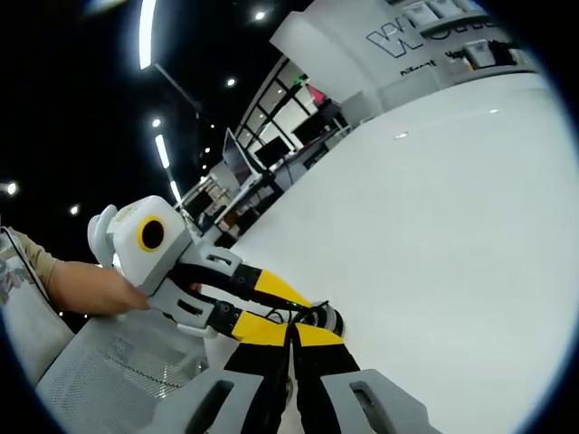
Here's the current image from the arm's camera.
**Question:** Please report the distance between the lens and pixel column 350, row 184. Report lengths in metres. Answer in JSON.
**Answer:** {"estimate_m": 0.347}

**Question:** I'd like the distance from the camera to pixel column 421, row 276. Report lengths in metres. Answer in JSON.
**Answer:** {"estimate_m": 0.116}

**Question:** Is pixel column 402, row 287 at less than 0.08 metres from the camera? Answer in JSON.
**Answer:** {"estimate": false}

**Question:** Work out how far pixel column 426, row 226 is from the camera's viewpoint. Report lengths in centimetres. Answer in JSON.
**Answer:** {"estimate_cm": 14.5}

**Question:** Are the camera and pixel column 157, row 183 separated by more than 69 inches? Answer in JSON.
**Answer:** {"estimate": true}

